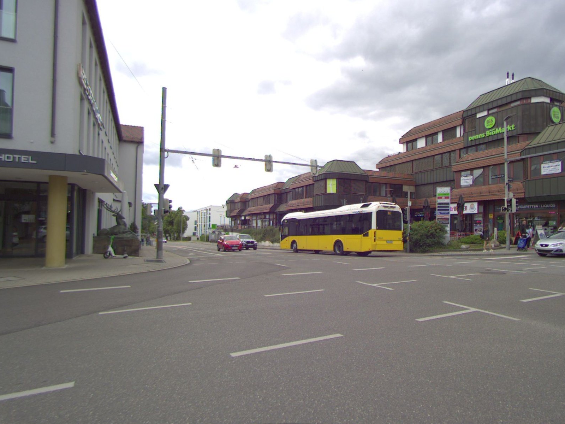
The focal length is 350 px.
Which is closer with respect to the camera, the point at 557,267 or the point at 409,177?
the point at 557,267

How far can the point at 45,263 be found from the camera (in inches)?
498

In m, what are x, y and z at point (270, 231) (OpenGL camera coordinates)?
(-1.71, -2.80, -52.30)

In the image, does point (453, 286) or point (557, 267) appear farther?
point (557, 267)

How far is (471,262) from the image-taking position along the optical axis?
542 inches

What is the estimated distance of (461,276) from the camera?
384 inches

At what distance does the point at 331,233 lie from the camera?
24071mm

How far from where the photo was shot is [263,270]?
39.7 feet

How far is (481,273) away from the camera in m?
10.3

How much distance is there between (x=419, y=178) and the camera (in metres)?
46.7

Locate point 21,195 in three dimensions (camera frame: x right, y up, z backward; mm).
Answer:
(-10756, 666, -14693)

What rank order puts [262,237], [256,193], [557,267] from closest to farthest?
[557,267] < [262,237] < [256,193]

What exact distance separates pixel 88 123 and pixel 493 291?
18067 mm

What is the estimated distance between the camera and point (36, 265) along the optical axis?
1273cm

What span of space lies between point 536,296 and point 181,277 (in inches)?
352

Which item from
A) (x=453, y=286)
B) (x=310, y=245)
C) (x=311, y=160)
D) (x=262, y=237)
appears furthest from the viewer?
(x=262, y=237)

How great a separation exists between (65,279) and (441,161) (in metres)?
45.0

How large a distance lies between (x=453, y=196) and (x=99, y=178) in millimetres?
31824

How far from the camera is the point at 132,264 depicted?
14.3 meters

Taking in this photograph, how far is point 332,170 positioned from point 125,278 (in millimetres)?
34247

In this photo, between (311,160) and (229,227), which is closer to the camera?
(311,160)

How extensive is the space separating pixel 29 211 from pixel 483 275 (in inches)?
772

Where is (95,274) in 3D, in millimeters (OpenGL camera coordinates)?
(-5960, -1917, -11287)
